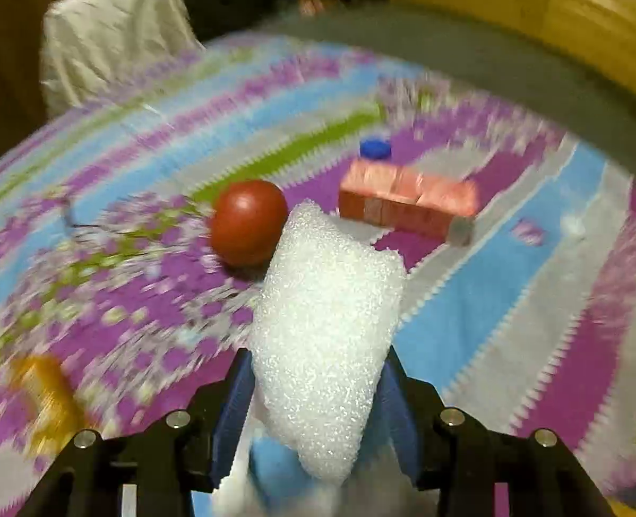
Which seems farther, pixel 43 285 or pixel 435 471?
pixel 43 285

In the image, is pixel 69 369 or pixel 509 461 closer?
pixel 509 461

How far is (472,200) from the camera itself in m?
0.27

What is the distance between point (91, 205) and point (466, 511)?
1.597 feet

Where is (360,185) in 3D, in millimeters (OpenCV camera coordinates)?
(40, -69, 300)

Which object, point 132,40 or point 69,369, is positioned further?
point 132,40

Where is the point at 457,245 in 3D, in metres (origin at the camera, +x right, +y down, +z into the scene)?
(0.129, -0.013, 0.282)

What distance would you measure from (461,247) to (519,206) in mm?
106

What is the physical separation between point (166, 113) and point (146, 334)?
0.47 meters

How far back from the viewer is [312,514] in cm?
15.2

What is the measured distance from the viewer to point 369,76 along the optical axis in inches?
21.37

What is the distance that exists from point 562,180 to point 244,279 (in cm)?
40.7

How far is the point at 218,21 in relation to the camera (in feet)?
3.71

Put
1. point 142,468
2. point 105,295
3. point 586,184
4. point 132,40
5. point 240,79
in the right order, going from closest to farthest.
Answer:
point 142,468 → point 105,295 → point 586,184 → point 240,79 → point 132,40

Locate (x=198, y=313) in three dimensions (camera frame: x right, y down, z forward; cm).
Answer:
(-10.0, 4.5, 25.7)

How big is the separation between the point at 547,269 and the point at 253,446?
0.29m

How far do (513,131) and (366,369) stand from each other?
46.8cm

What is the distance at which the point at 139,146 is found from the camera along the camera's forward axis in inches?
17.97

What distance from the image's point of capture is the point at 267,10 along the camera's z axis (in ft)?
3.89

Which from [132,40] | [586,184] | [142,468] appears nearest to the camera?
[142,468]

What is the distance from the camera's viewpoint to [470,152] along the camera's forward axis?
0.38 metres

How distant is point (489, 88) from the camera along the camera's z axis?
0.50 metres

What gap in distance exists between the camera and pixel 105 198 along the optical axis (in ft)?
1.23
